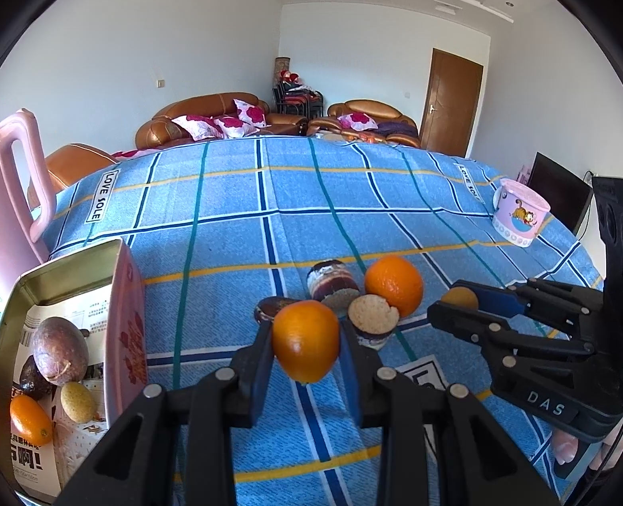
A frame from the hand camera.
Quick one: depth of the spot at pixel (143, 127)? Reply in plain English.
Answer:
Maybe 167.8 cm.
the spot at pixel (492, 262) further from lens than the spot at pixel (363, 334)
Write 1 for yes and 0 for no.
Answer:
1
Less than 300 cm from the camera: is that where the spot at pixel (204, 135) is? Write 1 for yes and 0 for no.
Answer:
1
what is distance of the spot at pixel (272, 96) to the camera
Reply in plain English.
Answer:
I'd say 352.4 cm.
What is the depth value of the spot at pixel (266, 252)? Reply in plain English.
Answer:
I'd estimate 22.0 cm.
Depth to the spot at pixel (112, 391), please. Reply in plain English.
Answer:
7.0 cm or so.
